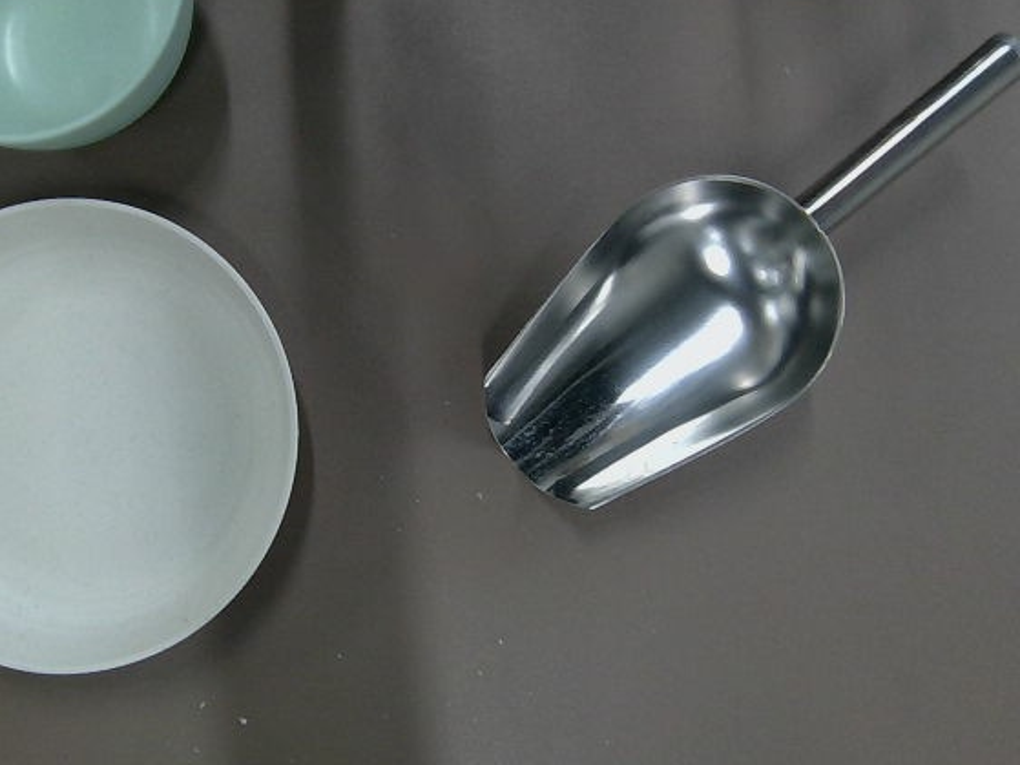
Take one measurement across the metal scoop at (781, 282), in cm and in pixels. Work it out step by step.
Actual size ≈ 8.0 cm
Edges: (722, 175), (825, 362)
Size in pixels = √((825 − 722)² + (362 − 175)²) = 213 px
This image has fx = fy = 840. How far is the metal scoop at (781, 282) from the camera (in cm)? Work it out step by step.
Distance = focal length × actual size / size in pixels = 840 × 8.0 / 213 = 31.5 cm
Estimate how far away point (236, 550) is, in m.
0.363
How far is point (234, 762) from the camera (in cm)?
36.9
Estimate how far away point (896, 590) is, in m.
0.350
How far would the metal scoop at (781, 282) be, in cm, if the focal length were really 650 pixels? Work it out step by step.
Distance = focal length × actual size / size in pixels = 650 × 8.0 / 213 = 24.4 cm
